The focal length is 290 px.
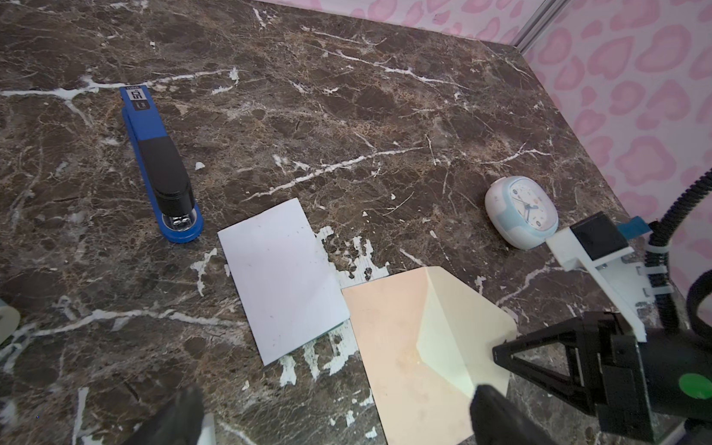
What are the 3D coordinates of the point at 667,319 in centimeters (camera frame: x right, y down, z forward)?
(23.1, 6.8, 22.9)

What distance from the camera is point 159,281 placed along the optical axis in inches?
9.33

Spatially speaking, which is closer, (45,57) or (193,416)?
(193,416)

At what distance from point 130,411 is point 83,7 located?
16.53 inches

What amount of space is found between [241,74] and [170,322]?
0.296 m

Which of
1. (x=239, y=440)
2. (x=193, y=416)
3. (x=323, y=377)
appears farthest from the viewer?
(x=323, y=377)

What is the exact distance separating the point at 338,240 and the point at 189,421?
0.247 meters

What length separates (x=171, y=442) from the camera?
0.071 m

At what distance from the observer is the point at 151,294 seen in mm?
230

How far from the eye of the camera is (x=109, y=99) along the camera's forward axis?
0.290 m

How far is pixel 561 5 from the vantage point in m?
0.698

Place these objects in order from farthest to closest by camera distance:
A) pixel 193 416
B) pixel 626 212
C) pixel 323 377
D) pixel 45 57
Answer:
pixel 626 212 > pixel 45 57 > pixel 323 377 > pixel 193 416

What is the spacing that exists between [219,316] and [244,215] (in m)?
0.097

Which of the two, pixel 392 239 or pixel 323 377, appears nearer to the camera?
pixel 323 377

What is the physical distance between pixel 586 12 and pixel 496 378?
0.755 metres

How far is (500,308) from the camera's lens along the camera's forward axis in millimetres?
369

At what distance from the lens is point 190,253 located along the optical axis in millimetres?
257

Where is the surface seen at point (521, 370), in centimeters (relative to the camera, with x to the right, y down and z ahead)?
(15.2, 12.9, 27.3)

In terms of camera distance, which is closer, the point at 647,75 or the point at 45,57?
the point at 45,57

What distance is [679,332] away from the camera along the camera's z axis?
0.220 metres

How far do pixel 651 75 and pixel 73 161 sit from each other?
0.911m

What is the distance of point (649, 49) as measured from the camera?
0.601 meters

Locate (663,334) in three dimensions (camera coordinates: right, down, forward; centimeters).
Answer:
(22.2, 7.7, 22.4)
